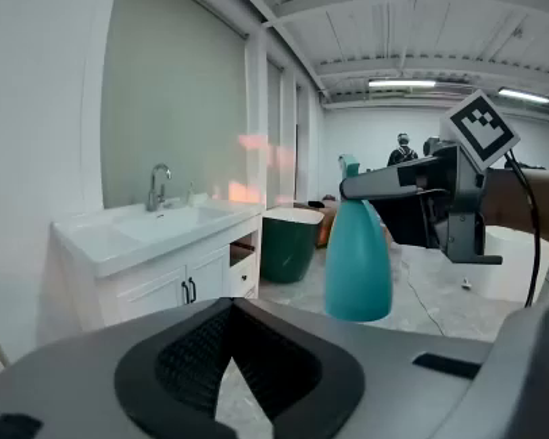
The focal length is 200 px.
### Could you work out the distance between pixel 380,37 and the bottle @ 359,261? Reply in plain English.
Pixel 380,37 and the bottle @ 359,261 sit about 3.85 meters from each other.

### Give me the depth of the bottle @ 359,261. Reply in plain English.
The image puts the bottle @ 359,261 at a depth of 0.22 meters.

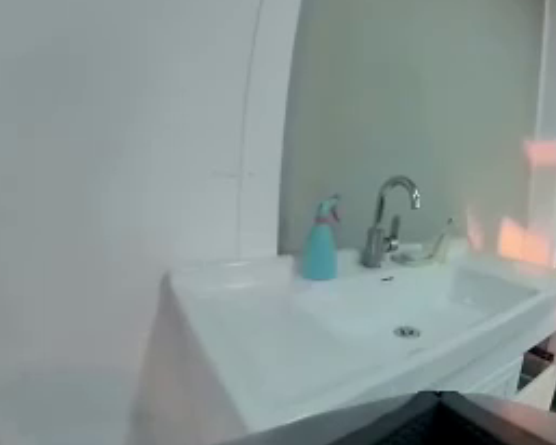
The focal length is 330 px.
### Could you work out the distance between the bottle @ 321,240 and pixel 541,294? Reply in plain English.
The bottle @ 321,240 and pixel 541,294 sit about 0.56 meters from each other.

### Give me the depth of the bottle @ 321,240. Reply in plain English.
The image puts the bottle @ 321,240 at a depth of 0.77 meters.

